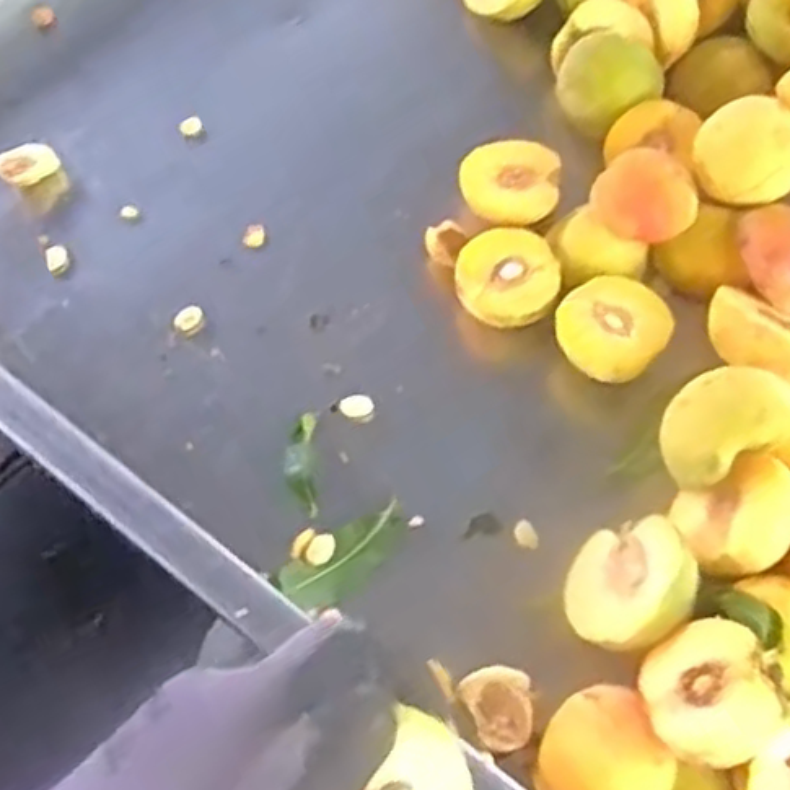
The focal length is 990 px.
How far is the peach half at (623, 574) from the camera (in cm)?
44.1
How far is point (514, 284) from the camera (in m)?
0.516
